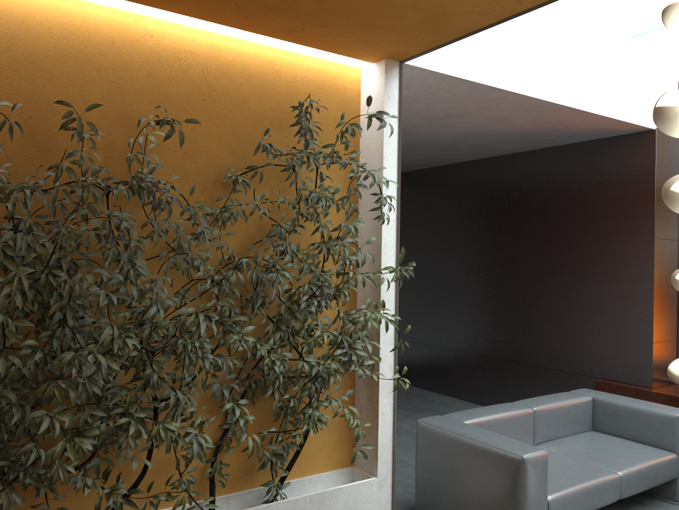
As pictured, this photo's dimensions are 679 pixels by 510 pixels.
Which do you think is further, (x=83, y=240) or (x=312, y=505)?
(x=312, y=505)

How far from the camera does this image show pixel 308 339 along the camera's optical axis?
3330 mm

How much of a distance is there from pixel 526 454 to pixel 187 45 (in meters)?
2.96

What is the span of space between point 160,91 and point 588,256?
15.1ft

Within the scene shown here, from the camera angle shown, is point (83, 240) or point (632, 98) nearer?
point (83, 240)

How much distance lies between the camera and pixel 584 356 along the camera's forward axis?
599cm

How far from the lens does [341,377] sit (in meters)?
3.78

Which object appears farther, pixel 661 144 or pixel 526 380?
pixel 526 380

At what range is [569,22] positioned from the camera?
15.4ft

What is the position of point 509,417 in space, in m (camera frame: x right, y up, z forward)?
(1.23, -1.17, 4.24)

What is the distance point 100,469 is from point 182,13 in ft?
7.73

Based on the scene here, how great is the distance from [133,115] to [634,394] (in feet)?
16.2

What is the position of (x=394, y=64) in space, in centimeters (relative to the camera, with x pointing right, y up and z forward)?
(35, 119, 369)

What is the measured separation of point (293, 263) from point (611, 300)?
369 centimetres

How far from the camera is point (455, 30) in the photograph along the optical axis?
10.5ft

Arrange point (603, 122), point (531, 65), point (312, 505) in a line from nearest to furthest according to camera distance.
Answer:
1. point (312, 505)
2. point (531, 65)
3. point (603, 122)

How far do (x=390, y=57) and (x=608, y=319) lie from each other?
3672 millimetres

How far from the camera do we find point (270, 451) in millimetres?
3253

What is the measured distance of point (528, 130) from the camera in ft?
18.4

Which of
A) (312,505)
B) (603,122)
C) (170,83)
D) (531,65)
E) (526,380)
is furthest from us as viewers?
(526,380)

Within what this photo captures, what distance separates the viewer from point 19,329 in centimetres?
252

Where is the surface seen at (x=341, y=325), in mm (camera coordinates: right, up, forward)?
(14, -409, 3437)

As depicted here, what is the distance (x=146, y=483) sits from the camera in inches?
122
